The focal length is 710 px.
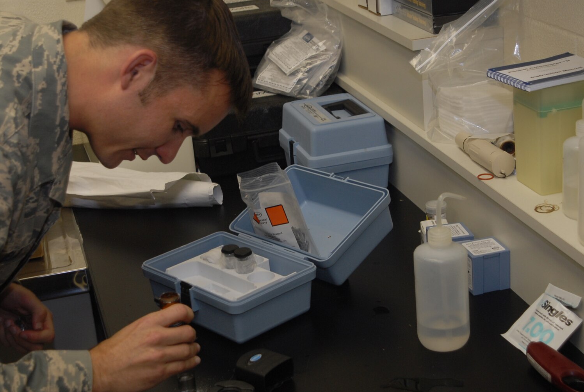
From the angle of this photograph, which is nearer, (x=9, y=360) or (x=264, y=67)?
(x=9, y=360)

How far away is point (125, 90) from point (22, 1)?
1.50 m

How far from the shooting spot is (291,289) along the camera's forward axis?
4.24ft

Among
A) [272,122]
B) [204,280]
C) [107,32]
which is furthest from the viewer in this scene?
[272,122]

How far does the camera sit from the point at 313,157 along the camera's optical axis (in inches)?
71.1

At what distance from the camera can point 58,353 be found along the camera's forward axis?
3.33ft

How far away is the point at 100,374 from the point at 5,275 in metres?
0.31

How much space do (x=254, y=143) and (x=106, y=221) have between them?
0.50 meters

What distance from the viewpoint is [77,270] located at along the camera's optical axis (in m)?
1.54

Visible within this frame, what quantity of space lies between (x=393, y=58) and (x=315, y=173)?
0.37m

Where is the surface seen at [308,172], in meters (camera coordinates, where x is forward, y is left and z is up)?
(1.75, -0.04, 0.06)

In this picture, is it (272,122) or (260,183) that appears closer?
(260,183)

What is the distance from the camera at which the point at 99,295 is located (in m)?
1.46

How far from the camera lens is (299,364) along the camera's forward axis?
1.20 m

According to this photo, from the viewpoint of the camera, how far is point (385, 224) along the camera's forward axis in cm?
148

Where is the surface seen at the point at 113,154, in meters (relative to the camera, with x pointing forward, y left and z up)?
(1.16, 0.29, 0.07)

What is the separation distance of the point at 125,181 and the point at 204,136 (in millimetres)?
276

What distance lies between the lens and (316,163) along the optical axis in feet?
5.90

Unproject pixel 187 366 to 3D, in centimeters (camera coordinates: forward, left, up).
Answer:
(110, 16, -27)

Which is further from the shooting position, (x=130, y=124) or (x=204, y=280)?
(x=204, y=280)

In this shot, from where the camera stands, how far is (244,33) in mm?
2262

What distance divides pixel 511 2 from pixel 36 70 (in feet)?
3.33

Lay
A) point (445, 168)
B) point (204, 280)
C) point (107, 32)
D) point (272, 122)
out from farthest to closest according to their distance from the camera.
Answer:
1. point (272, 122)
2. point (445, 168)
3. point (204, 280)
4. point (107, 32)
